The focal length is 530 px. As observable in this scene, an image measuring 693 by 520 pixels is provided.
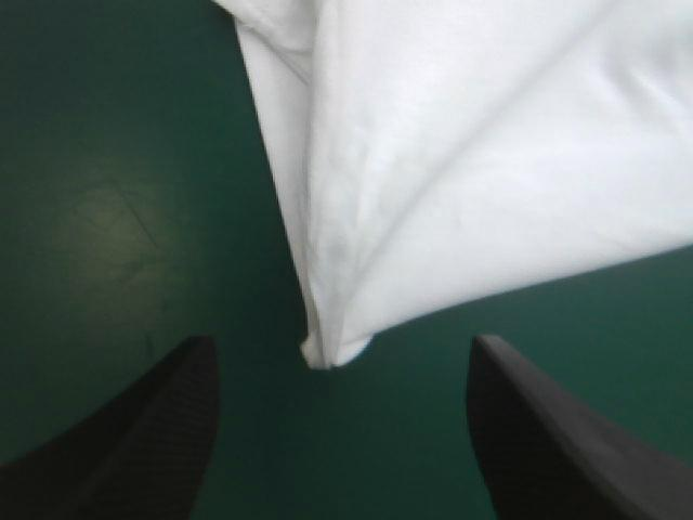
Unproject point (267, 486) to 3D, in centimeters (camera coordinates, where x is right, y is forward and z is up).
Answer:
(-2.8, 20.3, -9.6)

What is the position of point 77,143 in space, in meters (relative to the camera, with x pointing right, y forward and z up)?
(-0.089, 0.181, 0.030)

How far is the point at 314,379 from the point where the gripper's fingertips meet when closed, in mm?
78

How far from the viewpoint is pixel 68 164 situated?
182 millimetres

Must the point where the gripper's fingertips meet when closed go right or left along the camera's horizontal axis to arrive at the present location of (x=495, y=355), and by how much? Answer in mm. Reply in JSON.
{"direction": "right", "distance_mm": 28}

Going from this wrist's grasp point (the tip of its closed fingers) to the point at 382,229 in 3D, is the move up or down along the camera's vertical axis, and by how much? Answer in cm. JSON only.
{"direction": "up", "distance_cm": 3.3}

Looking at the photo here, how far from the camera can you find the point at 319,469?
201 mm

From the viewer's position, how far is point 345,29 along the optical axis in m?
0.15

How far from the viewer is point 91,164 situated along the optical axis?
0.597 feet

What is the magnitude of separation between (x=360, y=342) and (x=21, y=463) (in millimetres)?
120

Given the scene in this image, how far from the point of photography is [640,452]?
7.4 centimetres

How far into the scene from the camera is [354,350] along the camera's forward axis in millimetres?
182

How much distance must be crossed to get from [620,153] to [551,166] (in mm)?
22

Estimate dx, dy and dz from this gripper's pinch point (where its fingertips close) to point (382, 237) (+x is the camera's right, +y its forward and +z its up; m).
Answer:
(0.011, 0.045, 0.030)

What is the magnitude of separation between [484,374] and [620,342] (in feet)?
0.35

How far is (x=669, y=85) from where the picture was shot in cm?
16.7

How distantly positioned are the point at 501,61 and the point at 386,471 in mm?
149

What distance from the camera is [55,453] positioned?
0.07 meters

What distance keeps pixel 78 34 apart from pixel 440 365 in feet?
0.54

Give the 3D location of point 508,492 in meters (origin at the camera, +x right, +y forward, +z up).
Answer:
(0.030, 0.097, -0.046)

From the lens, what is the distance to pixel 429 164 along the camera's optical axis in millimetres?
162

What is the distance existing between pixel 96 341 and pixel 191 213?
6.0 centimetres
